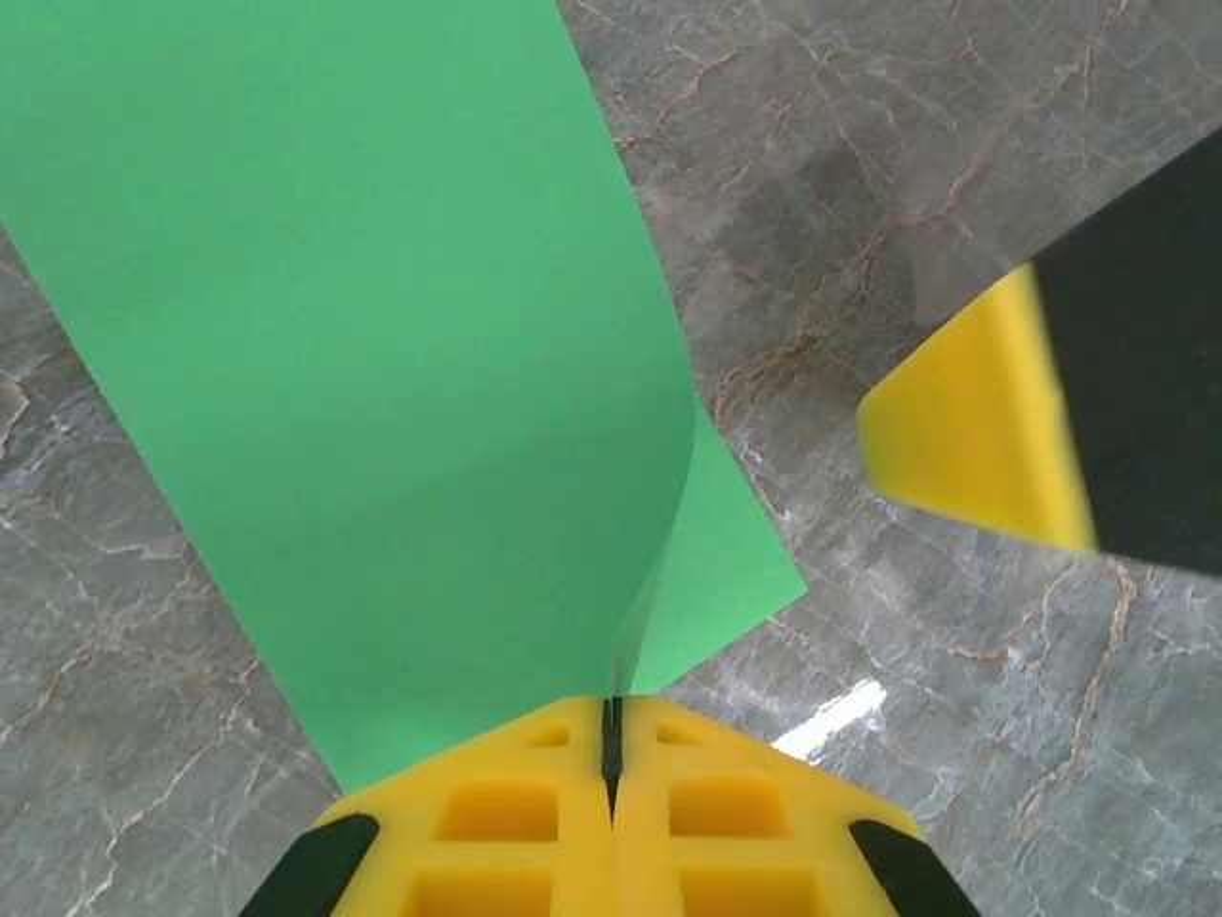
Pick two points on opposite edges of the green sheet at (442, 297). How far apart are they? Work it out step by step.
True span ≈ 10.5 cm
Endpoints: (130, 431), (638, 214)
Span in pixels = sqrt((638 - 130)^2 + (431 - 214)^2) = 552 px
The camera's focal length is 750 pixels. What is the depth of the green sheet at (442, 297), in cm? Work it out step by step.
Distance from the camera = focal length * true span / span in pixels = 750 * 10.5 / 552 = 14.3 cm
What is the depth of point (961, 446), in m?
0.101
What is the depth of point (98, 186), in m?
0.136
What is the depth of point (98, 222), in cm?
13.6
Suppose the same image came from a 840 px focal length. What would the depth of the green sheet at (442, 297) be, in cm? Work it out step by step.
Distance from the camera = focal length * true span / span in pixels = 840 * 10.5 / 552 = 16.0 cm
